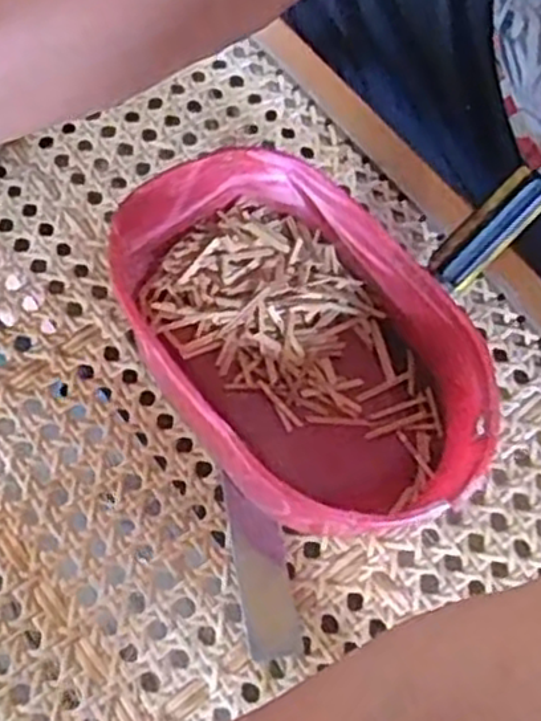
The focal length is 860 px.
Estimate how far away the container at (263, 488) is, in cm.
39.7
